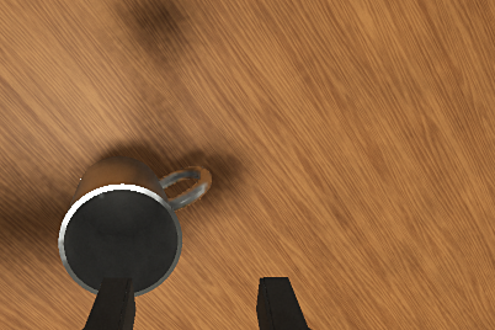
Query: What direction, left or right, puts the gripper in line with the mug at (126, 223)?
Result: Left
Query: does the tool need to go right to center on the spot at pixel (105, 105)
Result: No
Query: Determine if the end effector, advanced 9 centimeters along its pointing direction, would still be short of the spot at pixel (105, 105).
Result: Yes
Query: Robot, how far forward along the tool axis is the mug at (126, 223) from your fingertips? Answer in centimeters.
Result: 17.7 centimeters
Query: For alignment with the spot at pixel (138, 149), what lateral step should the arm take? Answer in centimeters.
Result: Left: 4.9 centimeters
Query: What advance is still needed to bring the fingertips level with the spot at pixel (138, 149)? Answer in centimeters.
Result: 20.3 centimeters
